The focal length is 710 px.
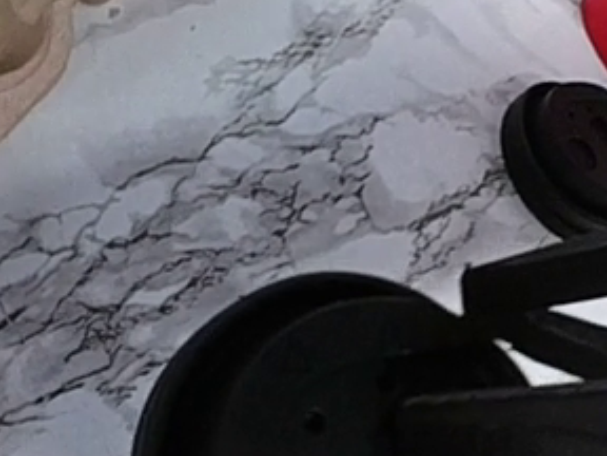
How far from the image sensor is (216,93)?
11.05 inches

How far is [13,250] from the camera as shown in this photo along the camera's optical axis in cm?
22.6

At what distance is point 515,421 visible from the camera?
0.10 metres

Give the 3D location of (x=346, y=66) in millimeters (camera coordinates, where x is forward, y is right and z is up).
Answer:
(314, 18, 72)

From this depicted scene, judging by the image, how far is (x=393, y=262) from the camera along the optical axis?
0.935 ft

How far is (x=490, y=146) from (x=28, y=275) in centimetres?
21.8

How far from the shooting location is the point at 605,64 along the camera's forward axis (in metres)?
0.41

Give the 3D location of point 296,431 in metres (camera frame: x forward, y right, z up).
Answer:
(0.115, -0.002, -0.033)

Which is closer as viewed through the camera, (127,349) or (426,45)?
(127,349)

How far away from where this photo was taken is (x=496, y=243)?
0.31m

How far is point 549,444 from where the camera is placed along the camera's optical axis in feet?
0.33

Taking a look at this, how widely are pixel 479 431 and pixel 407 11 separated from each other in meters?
0.28

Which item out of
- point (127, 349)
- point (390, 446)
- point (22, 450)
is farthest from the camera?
point (127, 349)

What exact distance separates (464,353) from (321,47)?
20.8 centimetres

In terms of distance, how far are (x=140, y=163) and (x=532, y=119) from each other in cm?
18.8

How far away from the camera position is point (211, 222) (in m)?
0.26

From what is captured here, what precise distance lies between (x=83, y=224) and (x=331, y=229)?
96 millimetres

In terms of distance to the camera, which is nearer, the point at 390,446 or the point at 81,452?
the point at 390,446

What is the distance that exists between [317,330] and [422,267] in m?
0.17

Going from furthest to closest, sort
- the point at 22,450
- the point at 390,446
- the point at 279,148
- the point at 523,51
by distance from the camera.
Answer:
the point at 523,51
the point at 279,148
the point at 22,450
the point at 390,446

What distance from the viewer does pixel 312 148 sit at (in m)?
0.29

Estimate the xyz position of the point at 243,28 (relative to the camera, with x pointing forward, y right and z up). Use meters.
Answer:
(0.299, -0.027, 0.085)

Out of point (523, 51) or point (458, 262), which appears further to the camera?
point (523, 51)
